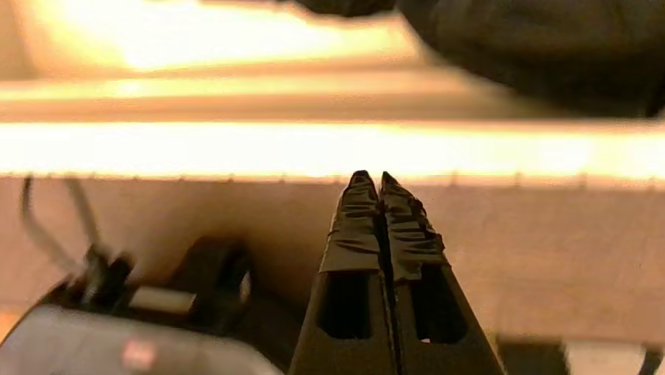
farther from camera: the surface at (x=612, y=267) than the umbrella near (x=557, y=18)? Write 1 for yes and 0 for no.
1
Checking: how far is the surface at (x=644, y=193) from my camera right now?
22.2 in
Order the surface at (x=556, y=206) and the surface at (x=624, y=76) by distance to the camera: which is closest?
the surface at (x=624, y=76)
In this picture, how far from the camera is the surface at (x=503, y=267)?
24.9 in
dist the surface at (x=644, y=193) to the umbrella near (x=557, y=18)?
18.4 in
What is the direct line distance between the surface at (x=561, y=359) and the surface at (x=624, y=76)?
22.3 in
i need the depth for the surface at (x=230, y=281)
23.8 in
